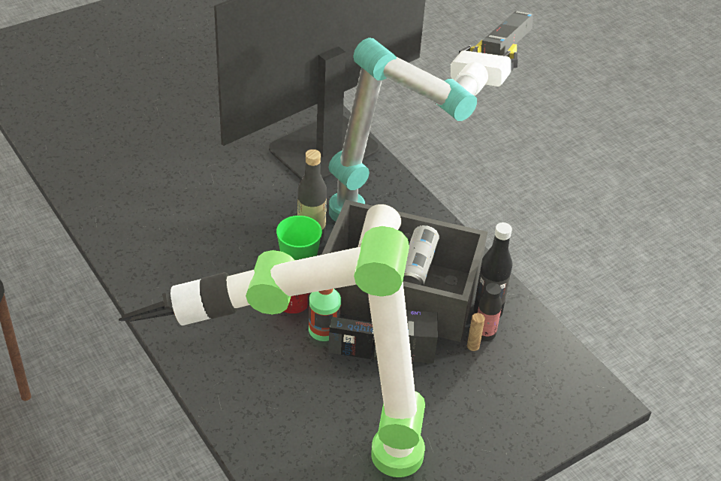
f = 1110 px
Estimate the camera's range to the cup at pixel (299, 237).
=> Roughly 2.3 metres
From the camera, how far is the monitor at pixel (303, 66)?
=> Roughly 2.4 metres
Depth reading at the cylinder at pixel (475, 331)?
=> Roughly 2.1 metres
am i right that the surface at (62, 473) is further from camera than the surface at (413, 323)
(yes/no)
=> Yes
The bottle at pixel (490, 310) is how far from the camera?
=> Roughly 2.1 metres
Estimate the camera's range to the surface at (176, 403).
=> Roughly 3.1 metres
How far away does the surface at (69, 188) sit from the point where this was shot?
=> Roughly 2.5 metres
